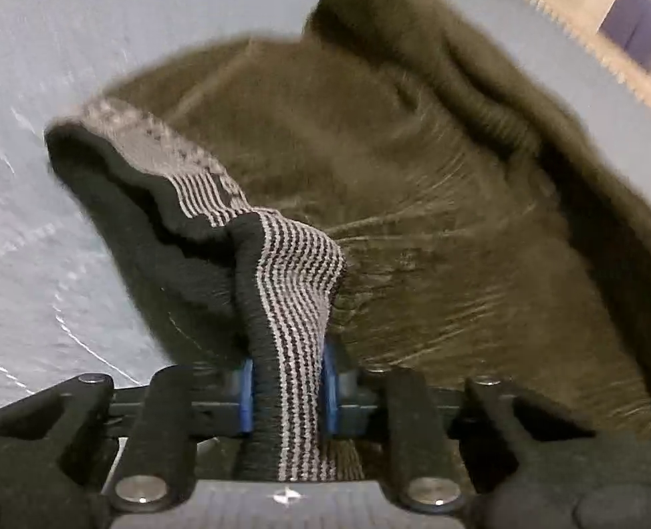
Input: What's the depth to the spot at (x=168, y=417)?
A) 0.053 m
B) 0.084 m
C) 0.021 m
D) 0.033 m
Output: B) 0.084 m
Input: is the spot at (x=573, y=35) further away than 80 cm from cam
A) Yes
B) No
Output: A) Yes
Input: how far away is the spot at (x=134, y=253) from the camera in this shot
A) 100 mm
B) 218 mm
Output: B) 218 mm
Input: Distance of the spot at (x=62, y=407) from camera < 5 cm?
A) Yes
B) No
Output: B) No
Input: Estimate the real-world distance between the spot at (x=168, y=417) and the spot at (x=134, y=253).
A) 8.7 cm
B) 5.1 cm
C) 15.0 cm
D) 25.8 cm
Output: C) 15.0 cm
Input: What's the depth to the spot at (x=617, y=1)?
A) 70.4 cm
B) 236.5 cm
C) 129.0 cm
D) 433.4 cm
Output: C) 129.0 cm
